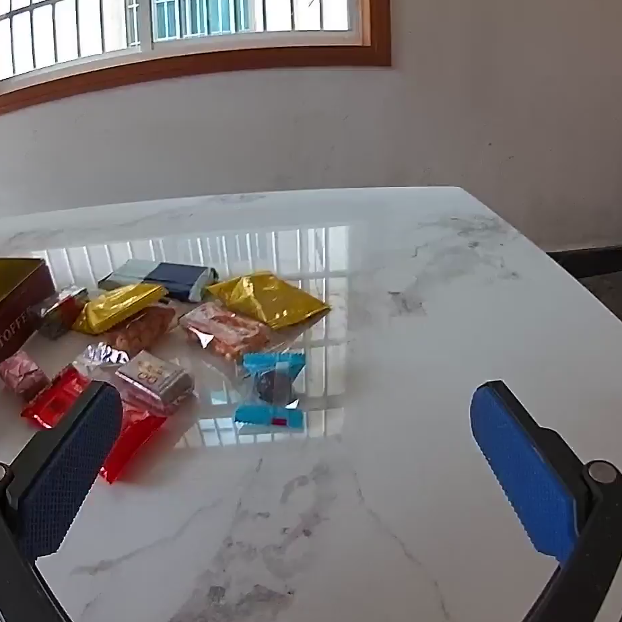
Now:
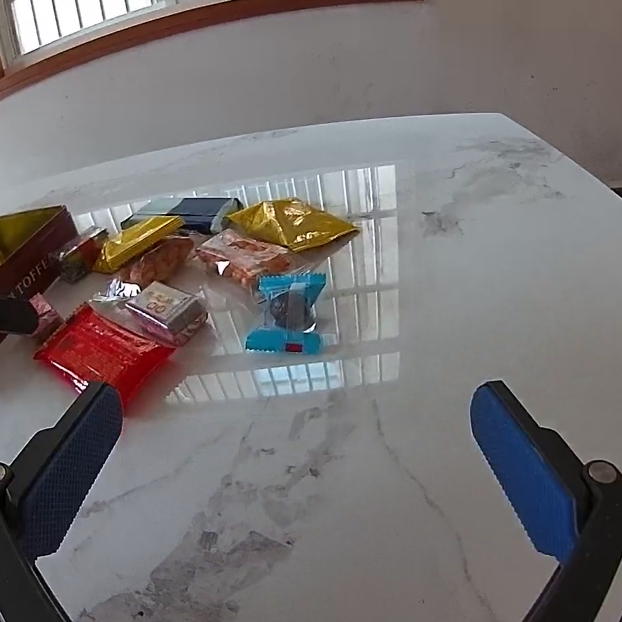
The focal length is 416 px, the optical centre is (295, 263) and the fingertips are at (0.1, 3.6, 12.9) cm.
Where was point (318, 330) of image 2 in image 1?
[300, 406]
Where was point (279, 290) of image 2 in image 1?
[264, 368]
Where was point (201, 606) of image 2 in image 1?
out of view
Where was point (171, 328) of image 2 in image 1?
[163, 399]
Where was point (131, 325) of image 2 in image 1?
[120, 391]
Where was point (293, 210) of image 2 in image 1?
[270, 286]
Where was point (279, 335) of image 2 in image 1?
[266, 410]
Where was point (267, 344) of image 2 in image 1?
[255, 418]
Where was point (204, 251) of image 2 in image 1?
[188, 323]
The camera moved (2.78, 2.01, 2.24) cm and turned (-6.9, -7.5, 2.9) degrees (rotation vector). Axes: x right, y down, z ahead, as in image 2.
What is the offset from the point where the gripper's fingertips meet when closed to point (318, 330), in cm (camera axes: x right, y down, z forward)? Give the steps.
Same point in image 1: (300, 406)
Lens distortion: small
Without the rotation = (300, 406) rotated by (6.9, 7.5, -2.9) degrees = (360, 351)
Parallax in x = 360 - 318 = 42 px
Pixels from centre = 360 - 295 = 65 px
Depth = (focal length * move right - pixels from centre * move ahead) / parallax = (416 * 2.78 - 65 * 2.24) / 42 = (1156.48 - 145.6) / 42 = 1010.88 / 42 = 24.1 cm
Right of the camera = (x - centre x) * depth / focal length = (318 - 295) * 24.1 / 416 = 1.3 cm
Down from the camera = (y - centre y) * depth / focal length = (330 - 263) * 24.1 / 416 = 3.9 cm
From the fingertips = (right, down, depth) - fingertips = (1.3, 3.9, 24.1) - (0.1, 3.6, 12.9) = (1.2, 0.3, 11.2) cm
Is that point where the fingertips would close? no
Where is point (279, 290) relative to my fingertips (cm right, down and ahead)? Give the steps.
Same point in image 1: (264, 368)
Lens distortion: small
Without the rotation = (264, 368) rotated by (6.9, 7.5, -2.9) degrees = (323, 316)
Parallax in x = 323 - 279 = 44 px
Pixels from centre = 323 - 295 = 28 px
Depth = (focal length * move right - pixels from centre * move ahead) / parallax = (416 * 2.78 - 28 * 2.24) / 44 = (1156.48 - 62.72) / 44 = 1093.76 / 44 = 24.9 cm
Right of the camera = (x - centre x) * depth / focal length = (279 - 295) * 24.9 / 416 = -1.0 cm
Down from the camera = (y - centre y) * depth / focal length = (290 - 263) * 24.9 / 416 = 1.6 cm
From the fingertips = (right, down, depth) - fingertips = (-1.0, 1.6, 24.9) - (0.1, 3.6, 12.9) = (-1.1, -2.0, 12.0) cm
Is that point where the fingertips would close? no
